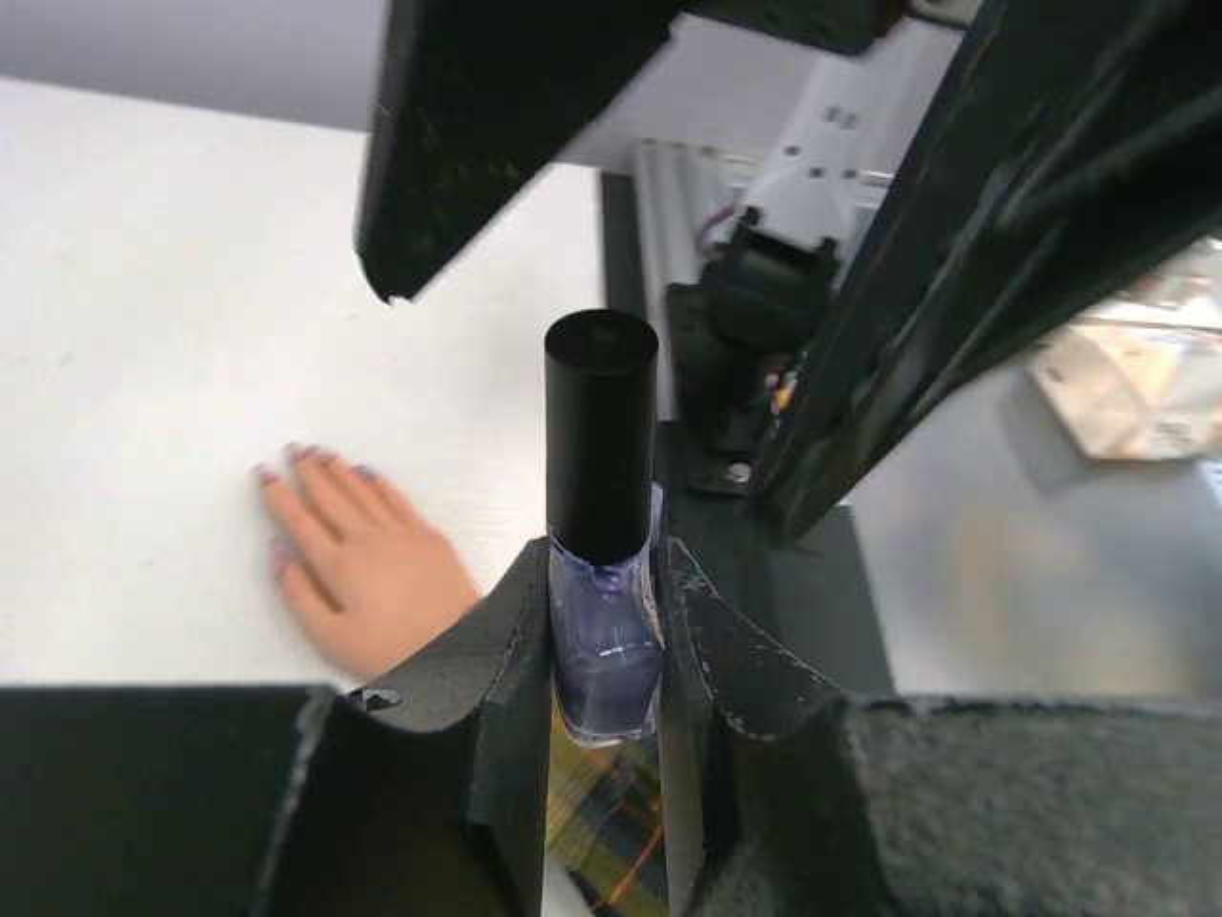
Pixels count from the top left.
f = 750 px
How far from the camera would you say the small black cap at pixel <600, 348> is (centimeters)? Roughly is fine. 9 centimeters
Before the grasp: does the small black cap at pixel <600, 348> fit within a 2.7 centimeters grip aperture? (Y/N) Y
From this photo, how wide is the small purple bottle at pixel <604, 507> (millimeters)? 16 millimeters
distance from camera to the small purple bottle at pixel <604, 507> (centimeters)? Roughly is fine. 11 centimeters
